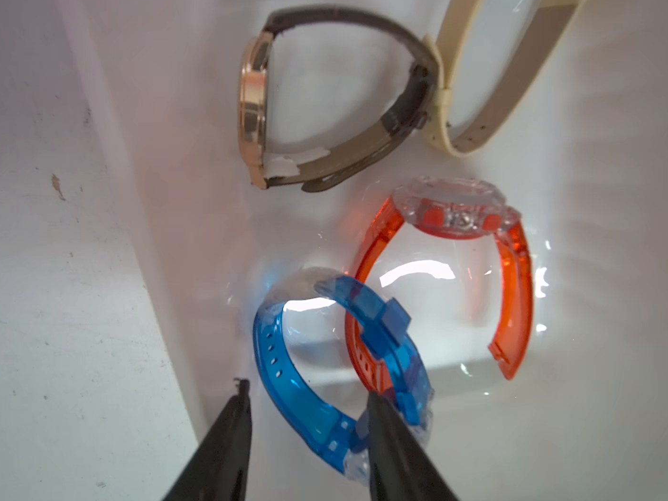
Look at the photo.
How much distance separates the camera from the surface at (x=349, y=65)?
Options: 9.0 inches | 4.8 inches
4.8 inches
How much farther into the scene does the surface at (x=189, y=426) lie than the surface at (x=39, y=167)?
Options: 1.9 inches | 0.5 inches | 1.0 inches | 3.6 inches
1.9 inches
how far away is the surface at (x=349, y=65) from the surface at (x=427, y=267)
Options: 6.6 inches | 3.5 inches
3.5 inches
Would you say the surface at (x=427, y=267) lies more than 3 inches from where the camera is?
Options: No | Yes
Yes
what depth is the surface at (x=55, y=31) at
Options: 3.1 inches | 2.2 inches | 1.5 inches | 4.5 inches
4.5 inches
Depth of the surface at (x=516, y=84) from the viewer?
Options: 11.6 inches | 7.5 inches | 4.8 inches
4.8 inches
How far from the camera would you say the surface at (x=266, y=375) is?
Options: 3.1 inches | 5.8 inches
5.8 inches
